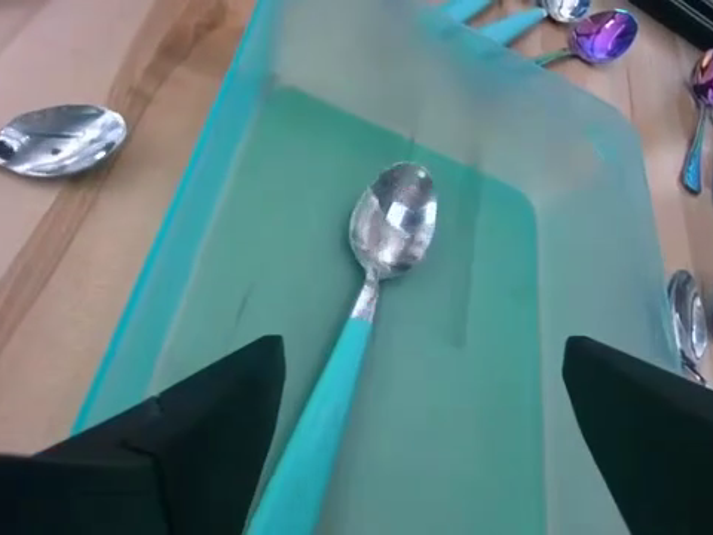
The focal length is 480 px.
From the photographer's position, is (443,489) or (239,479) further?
(443,489)

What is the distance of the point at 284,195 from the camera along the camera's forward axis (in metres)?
0.216

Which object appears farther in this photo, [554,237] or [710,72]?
[710,72]

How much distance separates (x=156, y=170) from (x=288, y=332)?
3.34 inches

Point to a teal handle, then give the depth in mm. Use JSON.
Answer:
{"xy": [329, 404], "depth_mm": 173}

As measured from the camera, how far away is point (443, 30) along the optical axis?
224 mm

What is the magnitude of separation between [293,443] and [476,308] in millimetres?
111

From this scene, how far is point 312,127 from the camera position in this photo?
239 mm

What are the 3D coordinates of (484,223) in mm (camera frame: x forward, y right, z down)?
(258, 70, -24)

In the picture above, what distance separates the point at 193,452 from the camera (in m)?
0.067

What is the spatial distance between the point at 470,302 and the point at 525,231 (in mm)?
66

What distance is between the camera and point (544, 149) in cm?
26.2

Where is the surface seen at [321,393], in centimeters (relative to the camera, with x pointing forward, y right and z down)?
(17.5, -1.2, 4.6)

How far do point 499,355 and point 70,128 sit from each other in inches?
7.93

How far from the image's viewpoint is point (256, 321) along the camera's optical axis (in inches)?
7.40

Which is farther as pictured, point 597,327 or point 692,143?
point 692,143

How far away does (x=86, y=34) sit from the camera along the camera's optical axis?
21.2 cm

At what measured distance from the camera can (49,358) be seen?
15.8 centimetres
